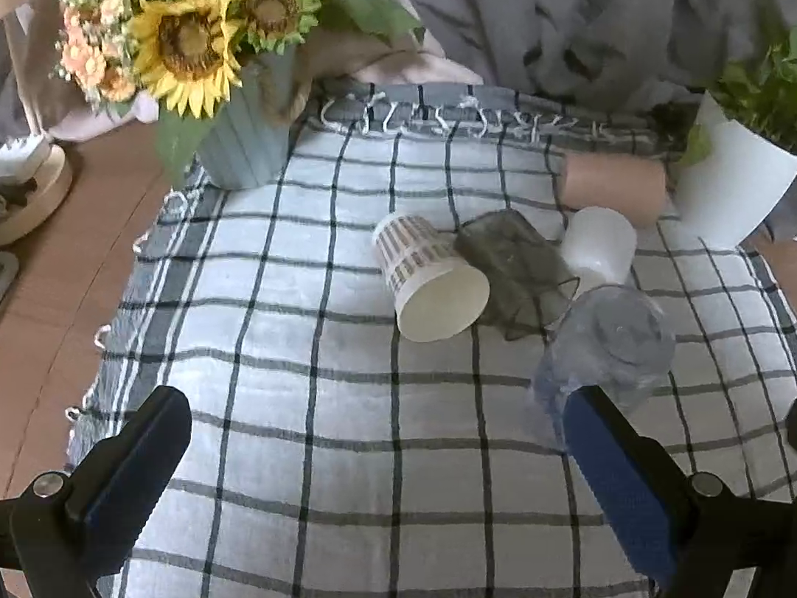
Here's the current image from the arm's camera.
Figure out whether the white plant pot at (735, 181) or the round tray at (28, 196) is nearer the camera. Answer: white plant pot
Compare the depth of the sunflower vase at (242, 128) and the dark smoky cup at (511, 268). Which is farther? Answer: sunflower vase
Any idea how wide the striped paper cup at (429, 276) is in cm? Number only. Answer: 6.0
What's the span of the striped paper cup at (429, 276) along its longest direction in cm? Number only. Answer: 9.8
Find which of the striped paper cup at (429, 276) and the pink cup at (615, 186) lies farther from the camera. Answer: pink cup
